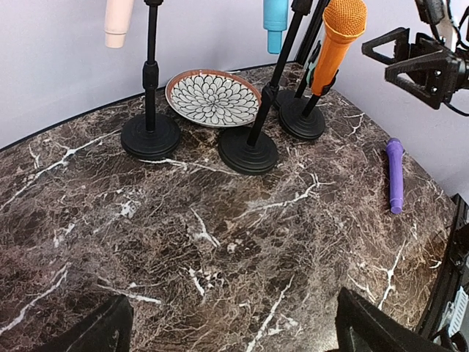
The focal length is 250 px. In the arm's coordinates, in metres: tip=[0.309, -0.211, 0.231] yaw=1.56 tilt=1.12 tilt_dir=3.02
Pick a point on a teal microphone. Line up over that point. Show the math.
Teal microphone: pixel (279, 10)
Where the gripper would land: (192, 337)
Gap right in the image ≈ 0.055 m
Gap up in the image ≈ 0.310 m
Image right, in the arm's axes = (cos(yaw), sin(yaw)) = (cos(1.56), sin(1.56)) = (0.011, 1.000)
Image up, in the arm's axes = (-sin(yaw), cos(yaw)) = (-1.000, 0.011)
Move = gap right × image right + gap up × image up = 0.055 × (0.011, 1.000) + 0.310 × (-1.000, 0.011) = (-0.309, 0.058) m
Target = tip + move = (0.309, -0.211) + (-0.309, 0.058) = (0.000, -0.153) m
Distance to move = √((-0.309)² + 0.058²) = 0.314 m
Lined up to begin with (within 0.02 m)? 0.314 ≥ 0.02, so no
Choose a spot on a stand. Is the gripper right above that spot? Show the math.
Stand: pixel (150, 136)
Where the gripper would land: (192, 337)
Gap right in the image ≈ -0.096 m
Gap up in the image ≈ 0.302 m
Image right, in the arm's axes = (cos(yaw), sin(yaw)) = (cos(1.56), sin(1.56)) = (0.011, 1.000)
Image up, in the arm's axes = (-sin(yaw), cos(yaw)) = (-1.000, 0.011)
Move = gap right × image right + gap up × image up = -0.096 × (0.011, 1.000) + 0.302 × (-1.000, 0.011) = (-0.303, -0.093) m
Target = tip + move = (0.309, -0.211) + (-0.303, -0.093) = (0.006, -0.304) m
Distance to move = √((-0.303)² + (-0.093)²) = 0.317 m
Lined up (within 0.02 m)? 0.317 ≥ 0.02, so no
